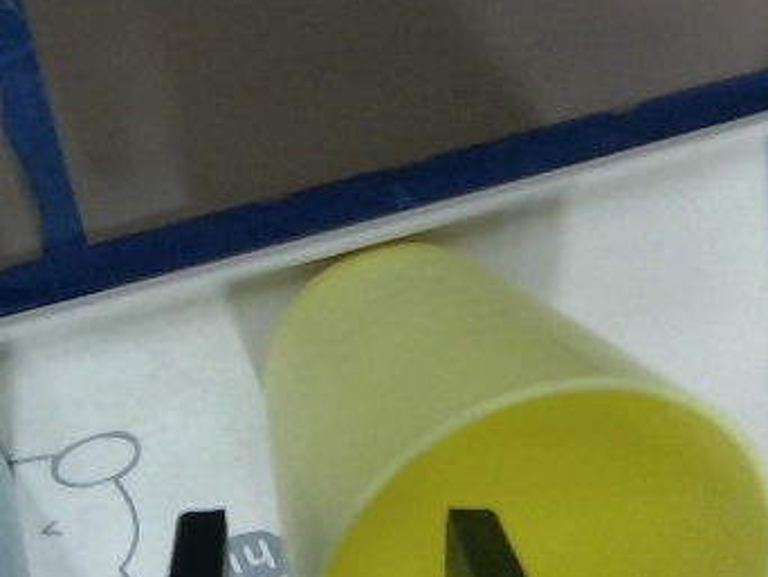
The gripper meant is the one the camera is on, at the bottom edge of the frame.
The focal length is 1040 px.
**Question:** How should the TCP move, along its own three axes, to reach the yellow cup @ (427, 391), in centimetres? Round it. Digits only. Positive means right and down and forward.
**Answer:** +1, -3, +0

